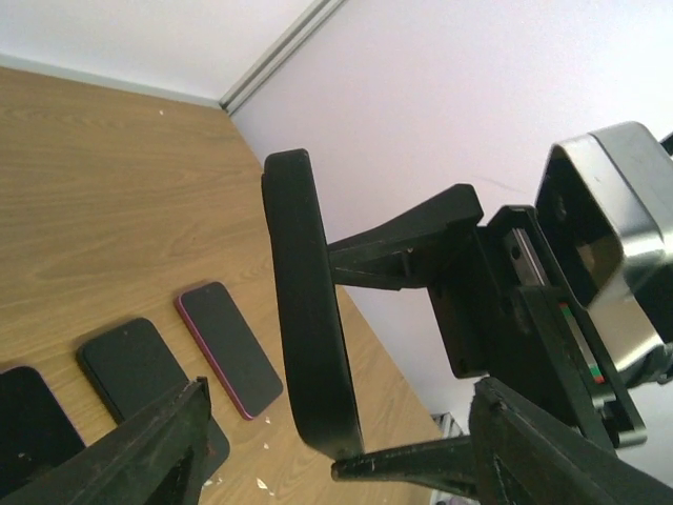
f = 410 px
Which is closer to the camera if you compare the spot at pixel [139, 425] and the spot at pixel [119, 361]? Of the spot at pixel [139, 425] and the spot at pixel [119, 361], the camera is closer to the spot at pixel [139, 425].
how far is it the spot at pixel [365, 285] to the spot at pixel [231, 107]
[millimeters] A straight line from the spot at pixel [365, 285] to the spot at pixel [231, 107] would be 689 mm long.
In terms of distance to the camera, which is greater: the spot at pixel [461, 343] or the spot at pixel [510, 435]? In this photo, of the spot at pixel [461, 343] and the spot at pixel [510, 435], the more distant one is the spot at pixel [461, 343].
So how far is the spot at pixel [461, 343] from the spot at pixel [510, 435], in millimeters? Straight-line distance, the spot at pixel [461, 343] to the spot at pixel [510, 435]: 128 mm.
How far off is the spot at pixel [563, 134] from whoever took this picture, in millimeters? From where the picture was taken, the spot at pixel [563, 134] is about 622 mm away.
How far is it from the spot at pixel [139, 425] over to the spot at pixel [563, 134], in millimeters? A string stretched from the spot at pixel [139, 425] to the spot at pixel [563, 134] would measure 704 mm.
How far does the spot at pixel [231, 107] lie from the point of view of this shot, in millimeters? The z-distance from the camera to the spot at pixel [231, 107] is 788 mm.
Need depth of the spot at pixel [365, 285] from the camera. [millimeters] The depth at the spot at pixel [365, 285] is 205 mm.
